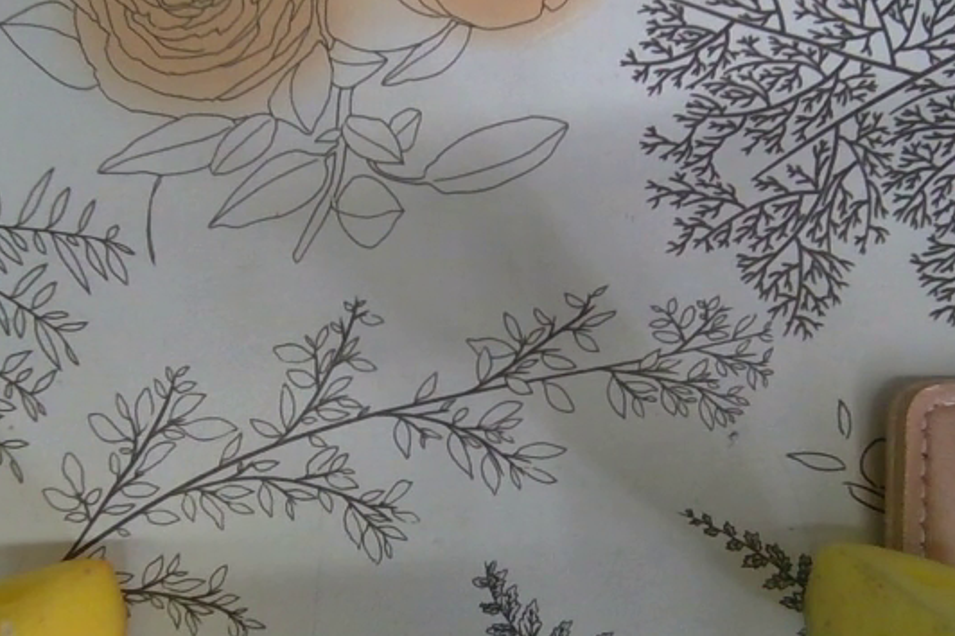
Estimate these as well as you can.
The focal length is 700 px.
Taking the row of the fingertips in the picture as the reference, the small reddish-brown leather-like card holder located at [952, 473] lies above it.
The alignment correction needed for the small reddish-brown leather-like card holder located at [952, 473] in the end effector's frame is 6.4 centimeters to the right and 1.5 centimeters up.
